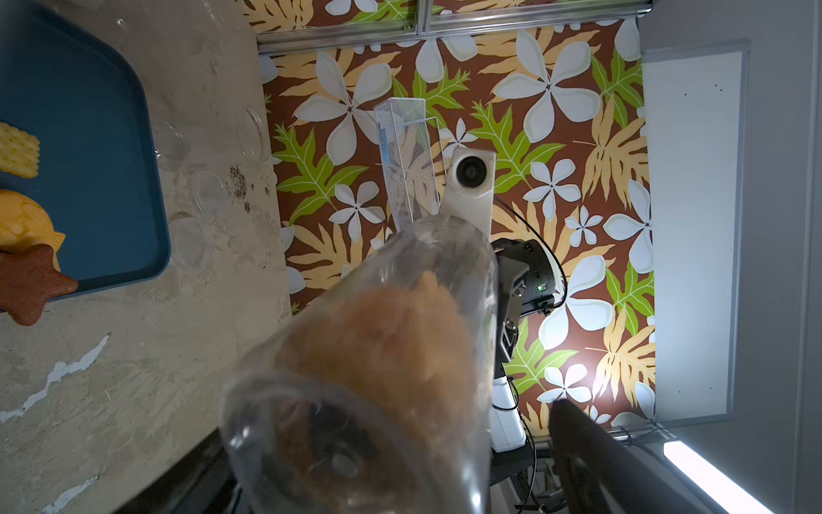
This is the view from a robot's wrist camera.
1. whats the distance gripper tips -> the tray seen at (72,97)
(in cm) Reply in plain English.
approx 38.7 cm
